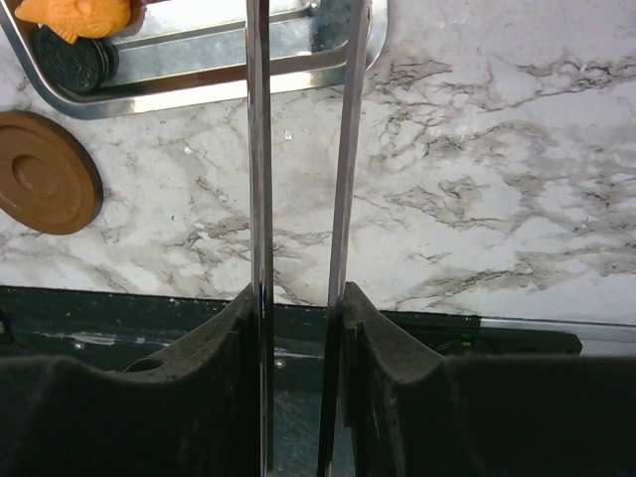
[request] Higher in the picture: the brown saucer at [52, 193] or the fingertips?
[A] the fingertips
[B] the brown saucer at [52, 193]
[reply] [B]
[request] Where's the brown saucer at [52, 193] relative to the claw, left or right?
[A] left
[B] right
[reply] [A]
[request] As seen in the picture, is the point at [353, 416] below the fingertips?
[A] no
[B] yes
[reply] [B]
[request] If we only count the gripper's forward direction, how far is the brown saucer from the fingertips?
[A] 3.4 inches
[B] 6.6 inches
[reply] [B]
